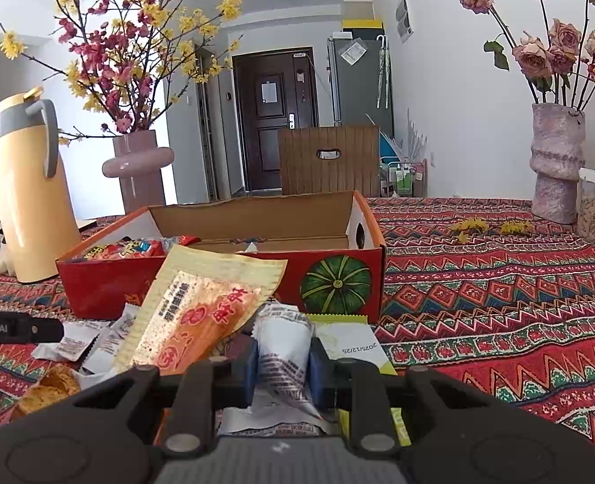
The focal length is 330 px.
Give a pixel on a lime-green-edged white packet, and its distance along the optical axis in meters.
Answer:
(347, 346), 0.213 meters

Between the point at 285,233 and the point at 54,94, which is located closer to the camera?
the point at 285,233

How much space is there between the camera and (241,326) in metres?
0.187

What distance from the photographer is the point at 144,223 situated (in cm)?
46.1

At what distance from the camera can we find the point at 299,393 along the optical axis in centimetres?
11.0

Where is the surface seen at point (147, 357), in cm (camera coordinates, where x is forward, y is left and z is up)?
(18.3, 9.4, -7.1)

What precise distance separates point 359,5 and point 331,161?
3.051 m

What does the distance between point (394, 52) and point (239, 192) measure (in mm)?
2912

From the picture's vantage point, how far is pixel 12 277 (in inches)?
17.02

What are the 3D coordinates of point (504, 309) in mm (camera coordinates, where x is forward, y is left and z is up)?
(271, -201, -60)

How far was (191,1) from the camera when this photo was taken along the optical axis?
115.24 inches

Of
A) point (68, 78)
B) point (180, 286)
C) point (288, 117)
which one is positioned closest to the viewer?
point (180, 286)

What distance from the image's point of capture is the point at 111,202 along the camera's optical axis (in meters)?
2.742

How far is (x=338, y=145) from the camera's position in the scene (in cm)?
122.2

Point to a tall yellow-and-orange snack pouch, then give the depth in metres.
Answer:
(200, 305), 0.200 metres

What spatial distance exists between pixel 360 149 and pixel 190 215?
0.879 meters

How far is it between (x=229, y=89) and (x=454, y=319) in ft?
14.981

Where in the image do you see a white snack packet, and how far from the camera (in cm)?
(283,346), 12.3 cm

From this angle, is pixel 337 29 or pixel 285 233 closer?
pixel 285 233

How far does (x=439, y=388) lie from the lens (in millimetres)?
76
